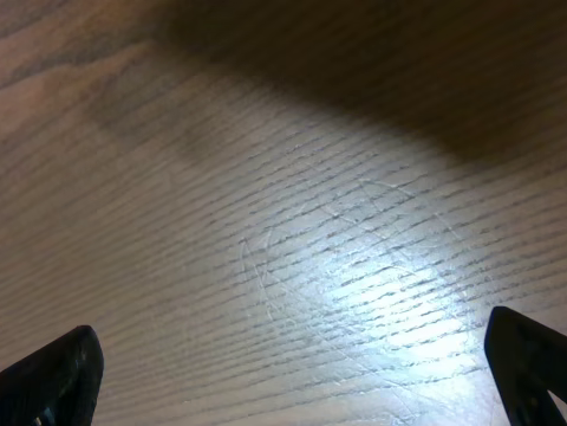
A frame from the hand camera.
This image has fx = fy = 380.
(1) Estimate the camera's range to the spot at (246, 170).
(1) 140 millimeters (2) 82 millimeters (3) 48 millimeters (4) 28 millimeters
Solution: (1)
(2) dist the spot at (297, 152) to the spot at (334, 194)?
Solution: 20 millimeters
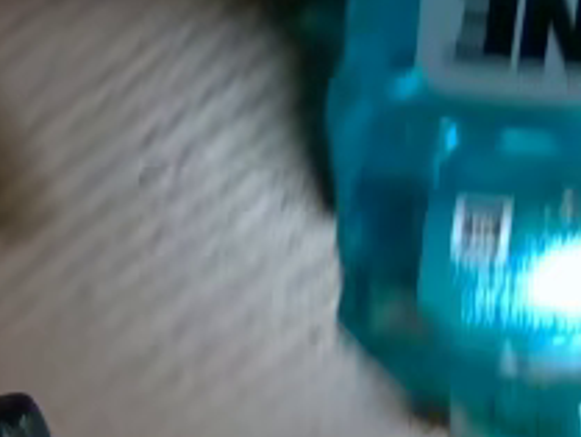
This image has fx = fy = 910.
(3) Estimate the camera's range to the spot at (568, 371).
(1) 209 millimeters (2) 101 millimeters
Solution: (2)
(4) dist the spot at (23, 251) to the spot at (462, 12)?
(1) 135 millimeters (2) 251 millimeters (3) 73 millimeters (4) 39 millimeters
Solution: (3)
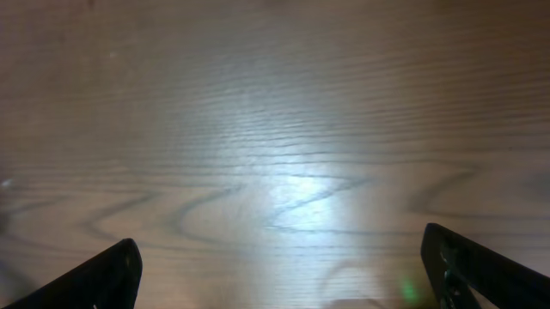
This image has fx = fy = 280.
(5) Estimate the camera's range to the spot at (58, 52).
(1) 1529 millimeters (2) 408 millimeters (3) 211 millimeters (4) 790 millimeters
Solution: (3)
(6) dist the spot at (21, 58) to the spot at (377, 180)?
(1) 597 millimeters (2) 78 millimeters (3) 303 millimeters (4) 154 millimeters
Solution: (3)
